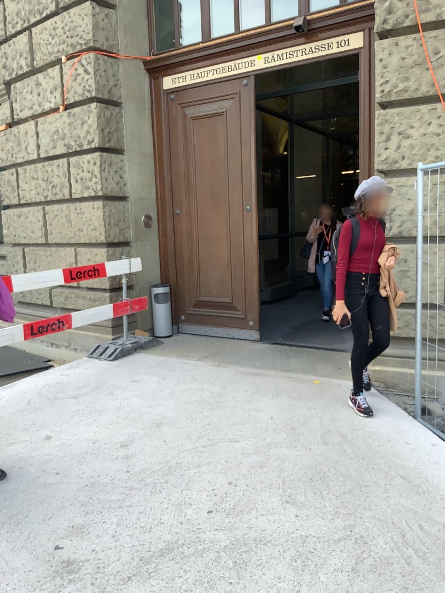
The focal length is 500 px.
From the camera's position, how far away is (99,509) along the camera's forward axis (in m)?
2.52

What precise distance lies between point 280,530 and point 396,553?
51 cm

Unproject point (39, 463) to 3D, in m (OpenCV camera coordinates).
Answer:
(-1.12, 1.02, 3.02)

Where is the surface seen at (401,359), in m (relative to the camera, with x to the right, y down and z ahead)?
(1.43, 0.52, 4.01)

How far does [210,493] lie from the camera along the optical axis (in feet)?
8.61

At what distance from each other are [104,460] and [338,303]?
1825 mm

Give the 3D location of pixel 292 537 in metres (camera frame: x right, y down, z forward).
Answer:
(0.31, 1.10, 2.25)

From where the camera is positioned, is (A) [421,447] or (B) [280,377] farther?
(B) [280,377]

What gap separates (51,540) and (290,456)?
1.38m

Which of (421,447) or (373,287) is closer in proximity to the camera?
(421,447)

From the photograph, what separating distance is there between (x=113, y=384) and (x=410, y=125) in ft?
10.3

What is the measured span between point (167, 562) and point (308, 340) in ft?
10.3

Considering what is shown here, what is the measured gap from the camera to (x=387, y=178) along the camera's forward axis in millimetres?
3777

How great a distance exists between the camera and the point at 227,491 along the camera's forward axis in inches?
104

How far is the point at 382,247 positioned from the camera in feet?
11.4

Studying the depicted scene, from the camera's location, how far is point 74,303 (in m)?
4.98

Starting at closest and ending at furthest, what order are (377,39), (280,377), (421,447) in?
(421,447) < (377,39) < (280,377)

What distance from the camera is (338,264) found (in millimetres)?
3455

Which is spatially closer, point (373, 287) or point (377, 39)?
point (373, 287)

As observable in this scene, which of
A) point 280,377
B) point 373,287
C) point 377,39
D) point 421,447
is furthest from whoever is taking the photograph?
point 280,377

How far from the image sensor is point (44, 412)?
375 centimetres

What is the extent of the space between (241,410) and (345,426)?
0.76m

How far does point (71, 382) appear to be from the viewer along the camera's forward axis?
4340 mm
